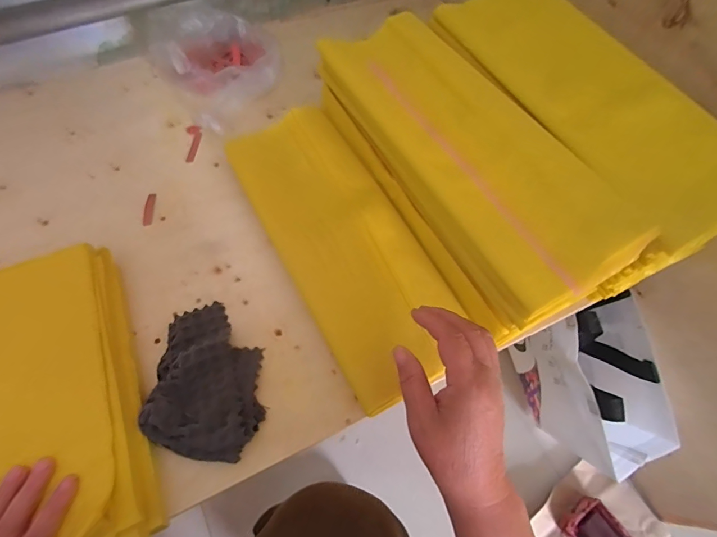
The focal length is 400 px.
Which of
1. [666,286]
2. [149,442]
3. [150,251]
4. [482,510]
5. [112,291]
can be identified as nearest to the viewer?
[482,510]

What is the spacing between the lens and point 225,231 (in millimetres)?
477

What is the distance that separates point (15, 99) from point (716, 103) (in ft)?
2.928

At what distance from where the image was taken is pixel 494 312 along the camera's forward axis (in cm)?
36.6

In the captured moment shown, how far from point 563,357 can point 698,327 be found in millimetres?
165

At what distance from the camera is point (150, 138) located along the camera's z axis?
0.559 meters

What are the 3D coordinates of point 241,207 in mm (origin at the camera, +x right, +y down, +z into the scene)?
(-145, -76, 496)

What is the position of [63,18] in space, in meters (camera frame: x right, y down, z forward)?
(-0.425, -0.360, 0.574)

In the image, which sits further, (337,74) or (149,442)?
(337,74)

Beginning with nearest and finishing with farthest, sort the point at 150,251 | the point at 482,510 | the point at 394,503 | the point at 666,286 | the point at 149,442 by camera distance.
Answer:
1. the point at 482,510
2. the point at 149,442
3. the point at 150,251
4. the point at 666,286
5. the point at 394,503

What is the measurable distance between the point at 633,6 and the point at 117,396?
673 millimetres

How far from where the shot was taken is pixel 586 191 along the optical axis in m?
0.354

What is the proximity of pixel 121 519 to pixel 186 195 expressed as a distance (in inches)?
14.00

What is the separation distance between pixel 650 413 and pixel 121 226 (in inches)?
31.19

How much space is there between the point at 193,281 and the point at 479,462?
345mm

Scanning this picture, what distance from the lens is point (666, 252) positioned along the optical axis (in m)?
0.347

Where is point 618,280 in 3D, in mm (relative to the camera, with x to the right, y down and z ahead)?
(275, 13, 422)

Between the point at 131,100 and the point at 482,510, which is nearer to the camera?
the point at 482,510

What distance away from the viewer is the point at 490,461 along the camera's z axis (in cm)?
27.1

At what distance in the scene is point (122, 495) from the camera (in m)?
0.322

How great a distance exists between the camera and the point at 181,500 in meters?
0.359

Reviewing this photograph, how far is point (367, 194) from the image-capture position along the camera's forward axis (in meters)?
0.444

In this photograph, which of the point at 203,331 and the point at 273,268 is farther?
the point at 273,268
